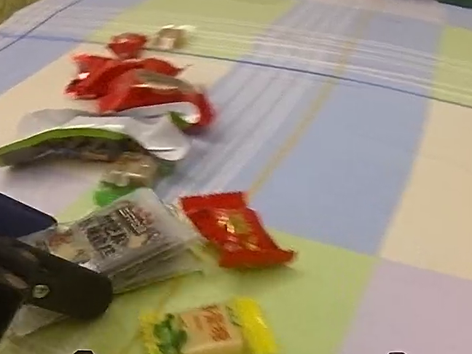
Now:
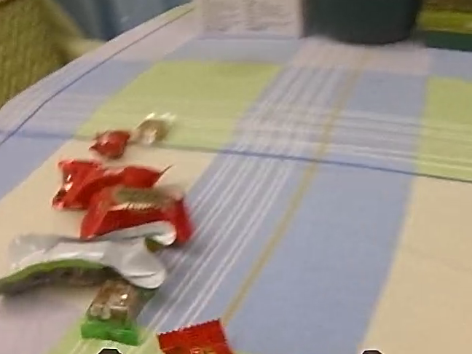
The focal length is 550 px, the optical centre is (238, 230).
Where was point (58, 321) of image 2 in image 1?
[68, 190]
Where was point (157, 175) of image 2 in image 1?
[178, 70]
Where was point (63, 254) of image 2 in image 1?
[80, 125]
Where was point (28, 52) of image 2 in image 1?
out of view
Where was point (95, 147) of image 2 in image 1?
[112, 46]
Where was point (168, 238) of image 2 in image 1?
[192, 118]
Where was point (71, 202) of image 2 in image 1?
[86, 90]
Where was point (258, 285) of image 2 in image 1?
[280, 171]
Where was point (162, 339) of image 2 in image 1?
[186, 201]
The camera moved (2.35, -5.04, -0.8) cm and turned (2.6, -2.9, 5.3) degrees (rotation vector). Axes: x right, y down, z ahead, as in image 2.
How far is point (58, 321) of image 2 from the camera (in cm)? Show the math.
Same point in image 1: (68, 190)
Lens distortion: too large to triangulate
Depth ≈ 29.1 cm
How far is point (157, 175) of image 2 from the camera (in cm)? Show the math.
Same point in image 1: (178, 70)
Lens distortion: too large to triangulate
Depth ≈ 36.6 cm
